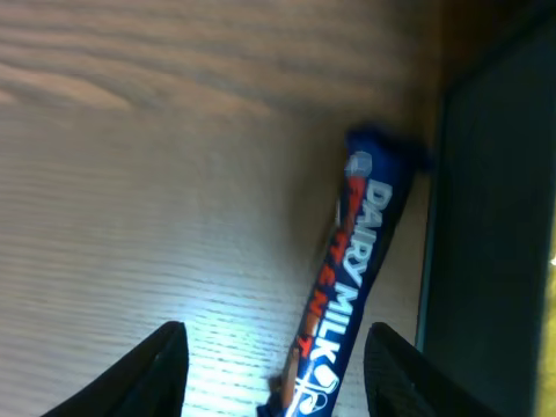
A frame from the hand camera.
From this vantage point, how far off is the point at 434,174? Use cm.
17.1 cm.
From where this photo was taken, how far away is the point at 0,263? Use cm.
18.7 cm.
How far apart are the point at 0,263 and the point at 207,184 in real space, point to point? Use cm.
11.5 cm.
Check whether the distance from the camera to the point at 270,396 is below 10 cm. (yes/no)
No.
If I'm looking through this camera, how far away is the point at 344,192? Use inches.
6.1 in.
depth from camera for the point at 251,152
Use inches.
7.0 in.
